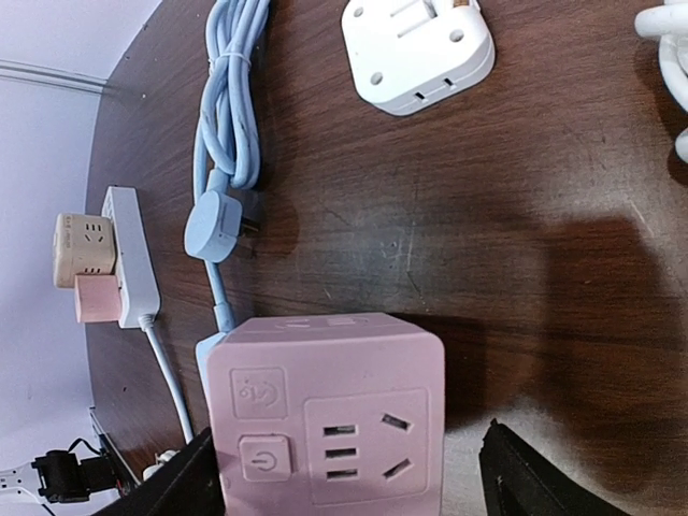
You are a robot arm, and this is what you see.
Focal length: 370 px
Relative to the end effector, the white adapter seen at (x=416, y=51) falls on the right.
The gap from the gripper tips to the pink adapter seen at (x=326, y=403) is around 2.4 centimeters.
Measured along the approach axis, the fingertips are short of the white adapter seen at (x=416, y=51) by 7.6 centimeters.
